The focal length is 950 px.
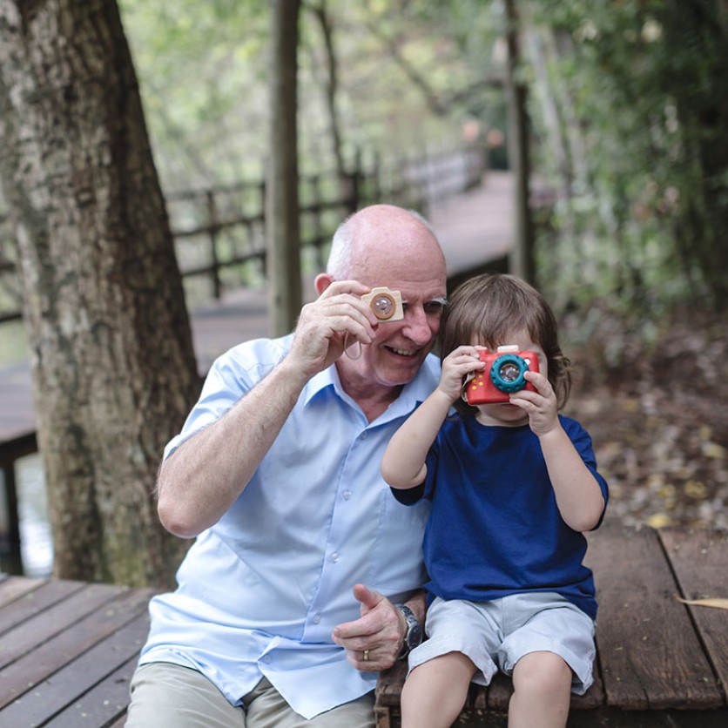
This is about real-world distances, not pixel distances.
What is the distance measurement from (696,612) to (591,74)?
7553 mm

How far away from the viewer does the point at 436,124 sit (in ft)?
105

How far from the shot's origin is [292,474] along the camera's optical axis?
2.38 meters

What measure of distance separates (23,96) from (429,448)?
2.22 m

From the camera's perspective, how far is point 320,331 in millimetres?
2141

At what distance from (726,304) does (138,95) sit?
6966mm

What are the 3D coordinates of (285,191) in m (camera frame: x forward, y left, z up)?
(4.88, 0.40, 0.88)

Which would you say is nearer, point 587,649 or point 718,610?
point 587,649

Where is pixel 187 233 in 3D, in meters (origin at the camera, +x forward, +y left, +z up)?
(9.27, 1.71, 1.27)

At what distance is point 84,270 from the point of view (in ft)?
11.6

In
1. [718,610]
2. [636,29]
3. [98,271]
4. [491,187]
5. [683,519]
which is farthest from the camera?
[491,187]

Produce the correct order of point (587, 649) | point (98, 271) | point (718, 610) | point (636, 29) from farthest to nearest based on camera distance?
point (636, 29)
point (98, 271)
point (718, 610)
point (587, 649)

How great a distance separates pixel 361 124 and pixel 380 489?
85.6ft

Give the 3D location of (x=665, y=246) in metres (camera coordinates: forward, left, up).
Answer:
(9.40, -2.97, 1.16)

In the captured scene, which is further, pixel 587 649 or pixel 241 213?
pixel 241 213

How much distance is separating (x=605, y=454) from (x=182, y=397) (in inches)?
153

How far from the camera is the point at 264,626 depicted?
2359 mm

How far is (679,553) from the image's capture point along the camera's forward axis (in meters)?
2.95

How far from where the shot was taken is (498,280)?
2305 mm

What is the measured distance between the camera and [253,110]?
23797 millimetres

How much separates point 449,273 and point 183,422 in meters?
6.25

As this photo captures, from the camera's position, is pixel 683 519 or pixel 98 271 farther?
pixel 683 519

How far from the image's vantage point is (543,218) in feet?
40.2
